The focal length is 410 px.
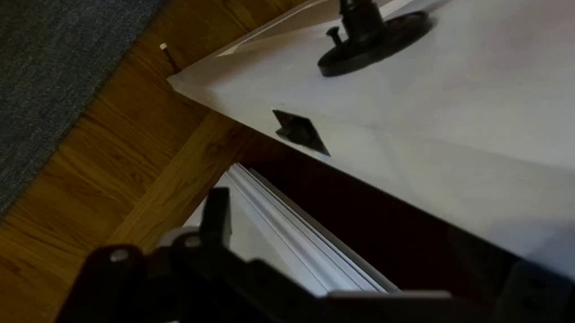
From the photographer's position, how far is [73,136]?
1022mm

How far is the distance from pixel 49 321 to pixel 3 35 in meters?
0.753

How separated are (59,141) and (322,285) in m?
0.798

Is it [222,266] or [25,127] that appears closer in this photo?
[222,266]

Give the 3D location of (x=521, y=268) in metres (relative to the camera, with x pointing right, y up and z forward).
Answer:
(0.054, -0.025, 0.099)

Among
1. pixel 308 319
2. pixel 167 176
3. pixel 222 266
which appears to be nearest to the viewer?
pixel 308 319

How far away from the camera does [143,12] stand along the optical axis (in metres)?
1.025

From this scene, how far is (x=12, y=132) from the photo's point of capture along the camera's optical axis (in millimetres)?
969

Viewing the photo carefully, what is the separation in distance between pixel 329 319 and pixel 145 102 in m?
1.083

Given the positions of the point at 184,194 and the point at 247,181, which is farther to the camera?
the point at 184,194

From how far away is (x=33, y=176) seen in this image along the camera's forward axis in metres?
1.006

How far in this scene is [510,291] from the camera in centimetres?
9.1

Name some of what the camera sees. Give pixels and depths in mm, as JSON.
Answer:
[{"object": "grey rug", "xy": [16, 105], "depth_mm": 960}]

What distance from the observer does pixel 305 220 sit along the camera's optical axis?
2.343 ft

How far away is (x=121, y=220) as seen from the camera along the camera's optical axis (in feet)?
3.642

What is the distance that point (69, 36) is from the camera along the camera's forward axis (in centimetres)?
97.3

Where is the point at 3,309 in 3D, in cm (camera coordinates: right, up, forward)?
(-75.3, -39.2, 104.6)

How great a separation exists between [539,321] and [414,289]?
0.425 metres
